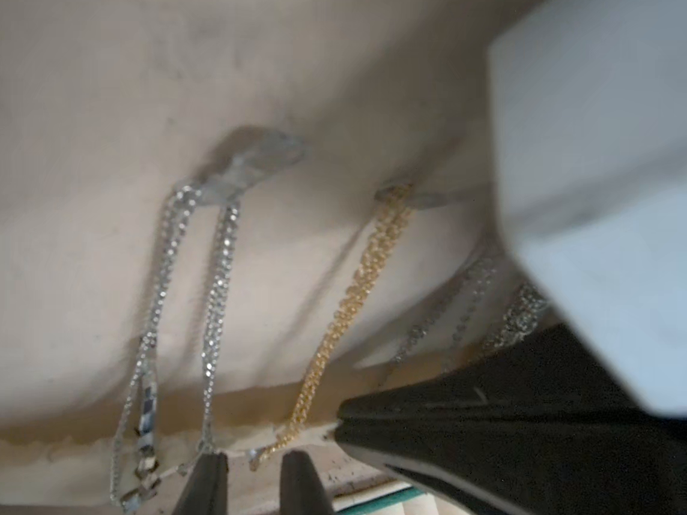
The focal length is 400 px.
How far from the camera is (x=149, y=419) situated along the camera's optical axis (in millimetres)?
95

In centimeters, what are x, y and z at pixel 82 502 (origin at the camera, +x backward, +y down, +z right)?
(-10.1, 6.4, -7.2)

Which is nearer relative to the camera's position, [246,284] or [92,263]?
[92,263]

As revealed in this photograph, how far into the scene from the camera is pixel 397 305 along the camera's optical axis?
119 millimetres

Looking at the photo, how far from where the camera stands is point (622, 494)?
3.37 inches

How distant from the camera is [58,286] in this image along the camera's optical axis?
0.207ft

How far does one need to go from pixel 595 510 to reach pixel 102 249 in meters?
0.098

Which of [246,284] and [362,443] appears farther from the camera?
[362,443]

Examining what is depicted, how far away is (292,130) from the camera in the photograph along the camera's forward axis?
0.211 feet

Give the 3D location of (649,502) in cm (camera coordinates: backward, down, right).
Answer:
(-8.3, 3.9, 5.0)

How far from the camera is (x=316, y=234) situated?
85mm

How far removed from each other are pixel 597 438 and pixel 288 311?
65mm

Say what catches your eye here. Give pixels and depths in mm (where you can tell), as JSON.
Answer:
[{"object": "silver chain", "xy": [214, 285]}, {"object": "gold jewelry chain", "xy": [354, 299]}, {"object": "beige lid", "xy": [51, 73], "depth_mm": 42}]

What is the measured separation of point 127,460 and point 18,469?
26 mm

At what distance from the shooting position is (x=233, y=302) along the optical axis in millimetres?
89

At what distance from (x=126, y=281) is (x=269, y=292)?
0.032 meters

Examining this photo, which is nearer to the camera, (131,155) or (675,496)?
(131,155)

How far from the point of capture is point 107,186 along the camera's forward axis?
0.055 m
